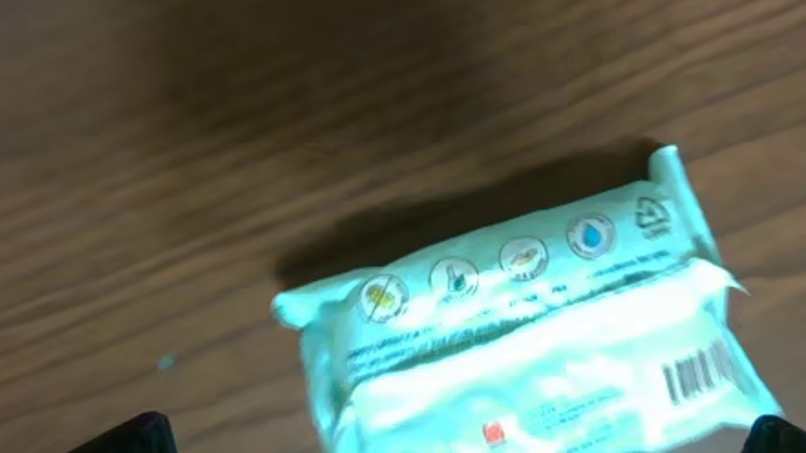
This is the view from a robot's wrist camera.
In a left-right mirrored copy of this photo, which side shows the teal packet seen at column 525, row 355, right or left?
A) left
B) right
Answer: A
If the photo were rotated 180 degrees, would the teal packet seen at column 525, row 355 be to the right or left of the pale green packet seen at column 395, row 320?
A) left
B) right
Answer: A
